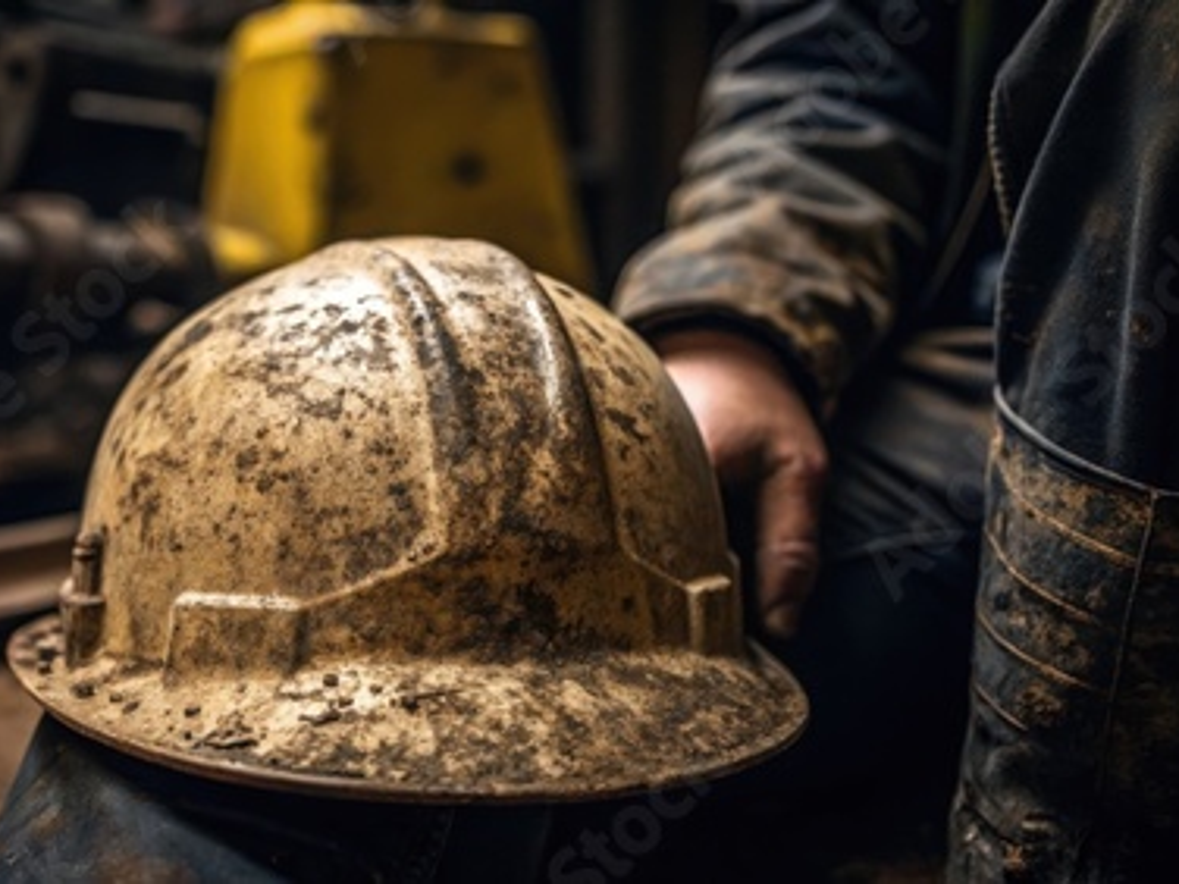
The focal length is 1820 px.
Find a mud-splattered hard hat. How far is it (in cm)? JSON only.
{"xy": [406, 547], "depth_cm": 63.6}
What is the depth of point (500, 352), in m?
0.67
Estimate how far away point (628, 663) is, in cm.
65.7
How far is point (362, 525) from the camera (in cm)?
63.9
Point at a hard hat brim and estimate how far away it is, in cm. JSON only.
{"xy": [437, 719], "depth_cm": 61.3}
